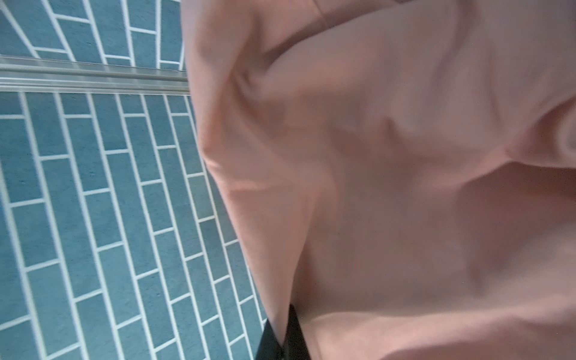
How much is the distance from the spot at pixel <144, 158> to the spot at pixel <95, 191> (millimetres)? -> about 97 mm
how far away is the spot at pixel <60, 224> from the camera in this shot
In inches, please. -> about 13.2 in
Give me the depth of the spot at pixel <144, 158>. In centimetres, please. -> about 41.1 cm
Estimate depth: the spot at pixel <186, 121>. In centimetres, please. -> about 46.0 cm
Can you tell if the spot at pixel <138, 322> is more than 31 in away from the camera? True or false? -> false
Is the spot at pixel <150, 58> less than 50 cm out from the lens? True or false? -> true
